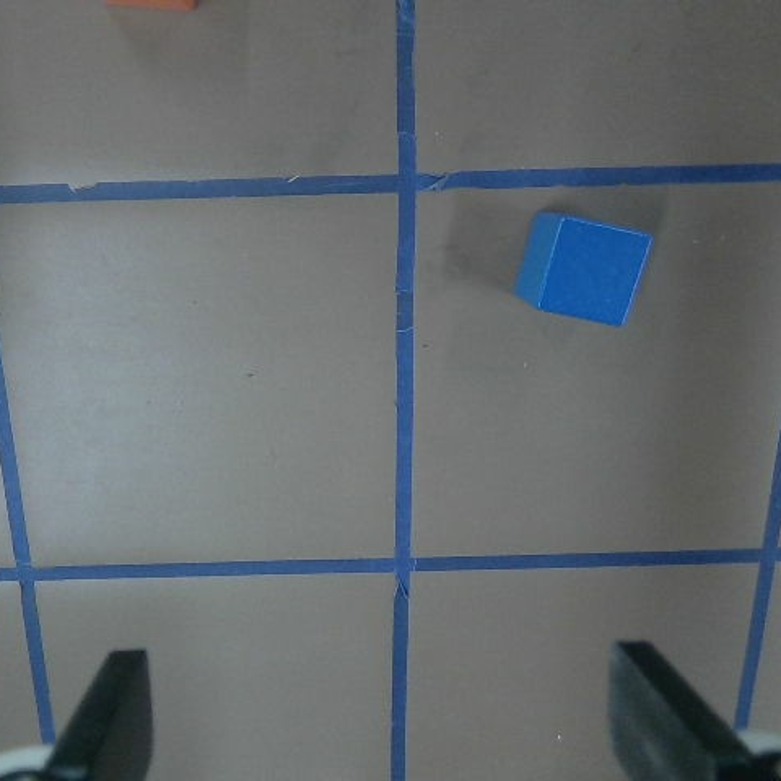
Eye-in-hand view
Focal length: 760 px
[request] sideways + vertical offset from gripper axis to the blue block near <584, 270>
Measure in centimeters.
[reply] 12.4 centimeters to the right, 9.3 centimeters up.
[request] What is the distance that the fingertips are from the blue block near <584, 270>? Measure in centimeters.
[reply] 28.8 centimeters.
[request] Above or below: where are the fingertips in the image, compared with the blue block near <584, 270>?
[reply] Below.
